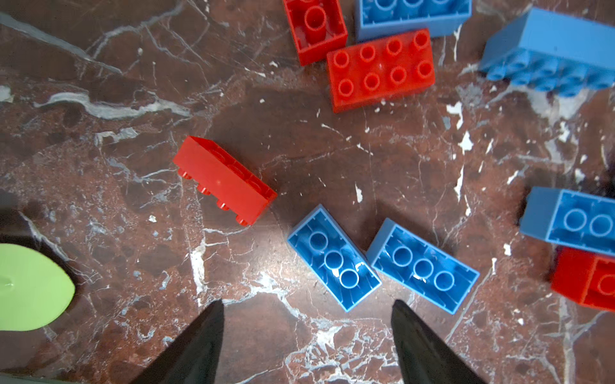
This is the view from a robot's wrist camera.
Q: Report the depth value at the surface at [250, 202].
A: ~137 mm
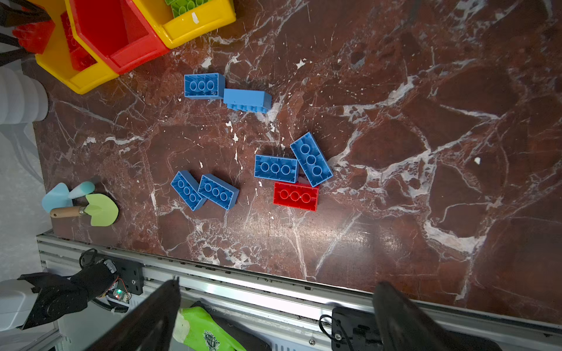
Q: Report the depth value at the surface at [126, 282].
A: ~456 mm
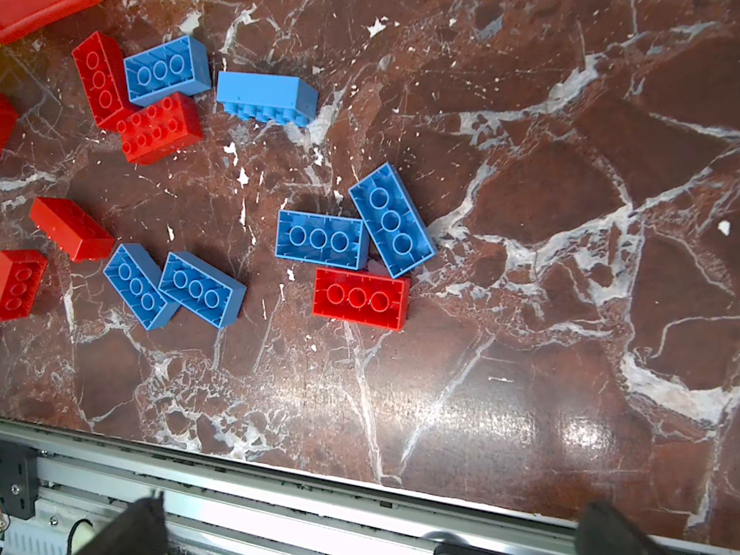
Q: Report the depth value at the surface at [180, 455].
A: ~395 mm
